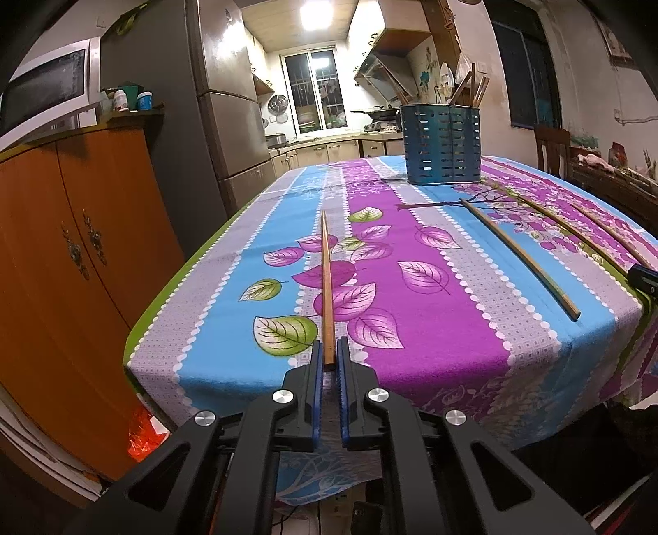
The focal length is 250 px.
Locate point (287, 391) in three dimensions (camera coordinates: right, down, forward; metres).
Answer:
(-0.014, 0.040, 0.083)

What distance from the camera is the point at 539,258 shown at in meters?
0.167

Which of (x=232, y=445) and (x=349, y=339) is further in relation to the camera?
(x=349, y=339)

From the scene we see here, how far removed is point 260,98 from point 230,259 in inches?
143.11

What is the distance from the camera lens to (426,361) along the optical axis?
11.7 centimetres

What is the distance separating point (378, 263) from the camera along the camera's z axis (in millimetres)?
203

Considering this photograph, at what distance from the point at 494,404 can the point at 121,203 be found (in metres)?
0.896

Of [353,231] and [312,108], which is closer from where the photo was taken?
[353,231]

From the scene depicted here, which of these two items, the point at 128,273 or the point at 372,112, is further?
the point at 372,112

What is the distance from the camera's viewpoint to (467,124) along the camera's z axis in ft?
1.049

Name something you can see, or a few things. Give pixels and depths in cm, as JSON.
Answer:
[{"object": "reddish chopstick", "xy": [326, 288], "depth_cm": 17.8}, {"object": "blue slotted utensil holder", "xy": [441, 144], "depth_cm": 34.5}, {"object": "table", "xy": [214, 371], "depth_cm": 13.4}]

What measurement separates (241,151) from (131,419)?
1032 mm

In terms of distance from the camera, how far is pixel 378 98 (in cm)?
270.7

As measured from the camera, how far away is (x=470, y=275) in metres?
0.168

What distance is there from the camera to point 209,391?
0.425ft

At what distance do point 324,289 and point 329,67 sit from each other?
3944 millimetres

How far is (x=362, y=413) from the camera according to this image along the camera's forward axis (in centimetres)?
7.6

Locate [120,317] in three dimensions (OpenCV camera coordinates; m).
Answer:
(-0.570, 0.102, 0.516)
